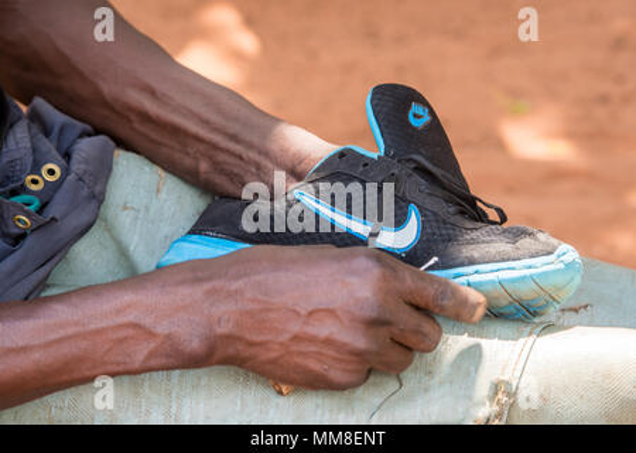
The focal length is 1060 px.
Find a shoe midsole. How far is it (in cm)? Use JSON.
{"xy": [228, 247], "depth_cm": 74.4}
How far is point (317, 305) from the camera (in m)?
0.661
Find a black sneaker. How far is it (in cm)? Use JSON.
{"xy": [417, 217], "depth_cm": 73.6}
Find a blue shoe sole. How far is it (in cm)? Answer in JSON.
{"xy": [488, 278], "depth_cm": 69.5}
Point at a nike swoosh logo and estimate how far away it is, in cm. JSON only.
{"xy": [365, 227], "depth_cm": 73.7}
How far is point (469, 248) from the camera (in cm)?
71.5
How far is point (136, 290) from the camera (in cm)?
66.9
